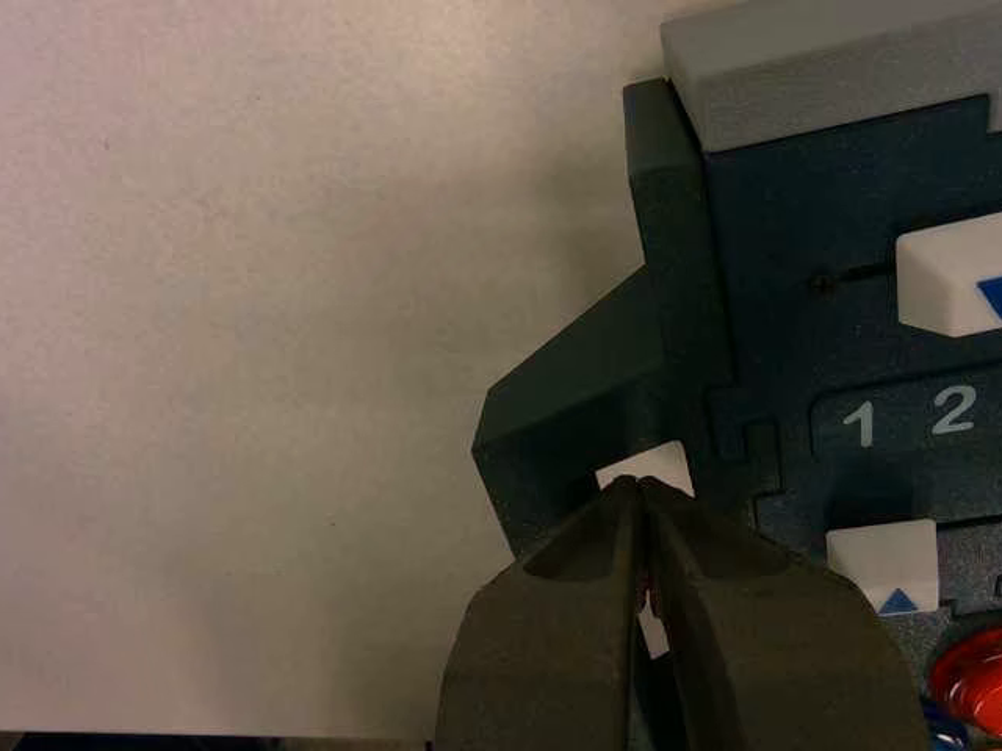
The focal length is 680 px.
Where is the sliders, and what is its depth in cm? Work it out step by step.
Pixel: (977, 271)
Edges: (966, 219), (988, 331)
Size in the image = √((988 − 966)² + (331 − 219)²) = 114 px
Physical size ≈ 1.5 cm
Depth = focal length × physical size ÷ size in the image = 680 × 1.5 ÷ 114 = 8.9 cm
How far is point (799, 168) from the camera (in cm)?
8.6
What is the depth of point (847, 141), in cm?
8.4
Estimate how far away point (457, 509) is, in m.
0.241
